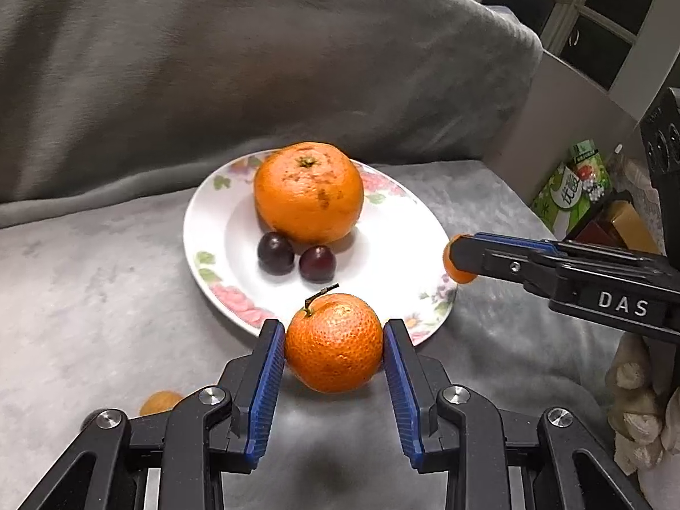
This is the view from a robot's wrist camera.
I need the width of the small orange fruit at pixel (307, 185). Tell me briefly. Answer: Best guess: 3 inches.
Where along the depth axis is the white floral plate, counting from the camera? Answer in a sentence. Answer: It's roughly 10 inches from the lens.
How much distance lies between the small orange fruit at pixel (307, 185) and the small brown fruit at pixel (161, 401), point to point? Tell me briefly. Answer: Approximately 6 inches.
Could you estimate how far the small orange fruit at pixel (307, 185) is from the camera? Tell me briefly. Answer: Roughly 8 inches from the viewpoint.
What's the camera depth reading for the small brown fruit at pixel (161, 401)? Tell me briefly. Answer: Depth: 5 inches.
